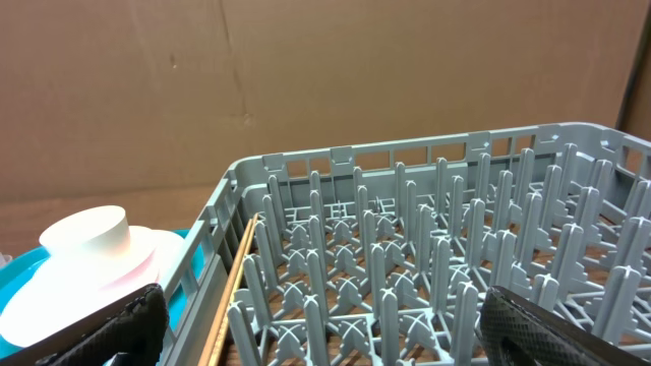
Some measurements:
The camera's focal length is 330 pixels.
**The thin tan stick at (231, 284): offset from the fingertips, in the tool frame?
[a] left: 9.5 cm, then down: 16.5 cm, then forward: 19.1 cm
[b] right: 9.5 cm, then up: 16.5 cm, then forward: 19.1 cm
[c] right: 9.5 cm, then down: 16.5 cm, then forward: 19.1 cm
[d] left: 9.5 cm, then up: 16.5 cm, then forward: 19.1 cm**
a

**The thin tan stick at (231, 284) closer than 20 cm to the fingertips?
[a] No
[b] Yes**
a

